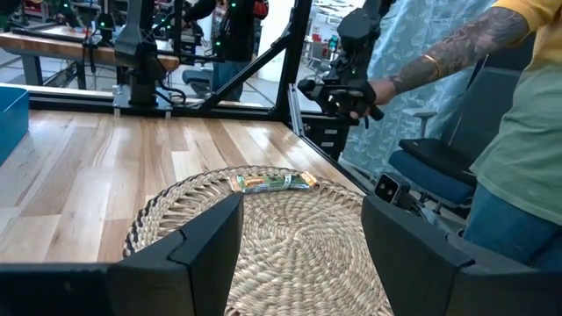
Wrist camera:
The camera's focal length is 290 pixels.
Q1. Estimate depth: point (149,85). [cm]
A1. 66.3

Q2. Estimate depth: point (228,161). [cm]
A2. 55.0

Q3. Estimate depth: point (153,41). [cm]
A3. 62.3

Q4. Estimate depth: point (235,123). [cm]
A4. 77.2

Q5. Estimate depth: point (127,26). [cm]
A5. 60.2

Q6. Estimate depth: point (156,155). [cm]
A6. 51.7

